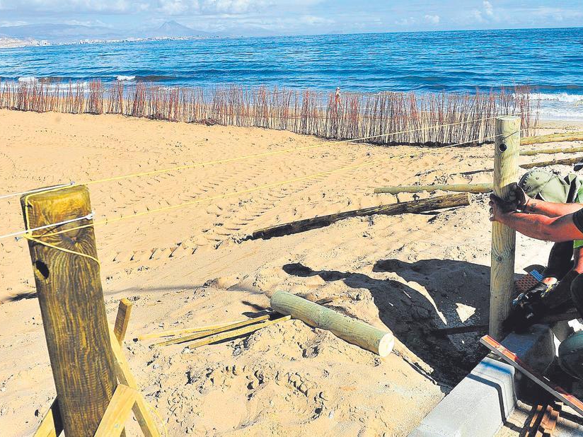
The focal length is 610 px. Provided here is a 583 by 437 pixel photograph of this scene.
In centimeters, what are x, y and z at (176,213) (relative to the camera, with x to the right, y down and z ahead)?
(-164, -8, 881)

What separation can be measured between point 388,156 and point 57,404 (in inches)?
373

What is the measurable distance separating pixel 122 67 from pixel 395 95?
3751 cm

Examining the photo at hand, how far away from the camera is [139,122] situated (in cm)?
1589

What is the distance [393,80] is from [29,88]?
55.7ft

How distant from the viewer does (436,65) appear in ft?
117

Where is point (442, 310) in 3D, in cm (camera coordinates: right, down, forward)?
(106, 65, 417)

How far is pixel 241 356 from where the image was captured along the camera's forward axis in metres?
3.54

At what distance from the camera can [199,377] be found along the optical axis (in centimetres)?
340

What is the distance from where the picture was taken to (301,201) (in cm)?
837

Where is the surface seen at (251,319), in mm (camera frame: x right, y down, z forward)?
(-277, 706, 4269)

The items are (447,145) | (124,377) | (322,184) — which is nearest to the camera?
(124,377)

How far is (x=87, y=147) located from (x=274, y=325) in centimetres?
1028

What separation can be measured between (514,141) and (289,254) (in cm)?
301

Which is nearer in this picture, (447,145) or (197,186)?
(197,186)

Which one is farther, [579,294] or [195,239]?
[195,239]

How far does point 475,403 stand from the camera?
9.28ft

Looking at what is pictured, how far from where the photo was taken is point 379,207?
6.97 meters

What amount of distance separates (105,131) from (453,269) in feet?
38.8

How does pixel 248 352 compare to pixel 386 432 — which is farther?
pixel 248 352

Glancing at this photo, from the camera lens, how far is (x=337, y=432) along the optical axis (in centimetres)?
287

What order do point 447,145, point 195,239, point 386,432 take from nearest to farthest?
point 386,432 < point 195,239 < point 447,145

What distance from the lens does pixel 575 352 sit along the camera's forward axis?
2858mm
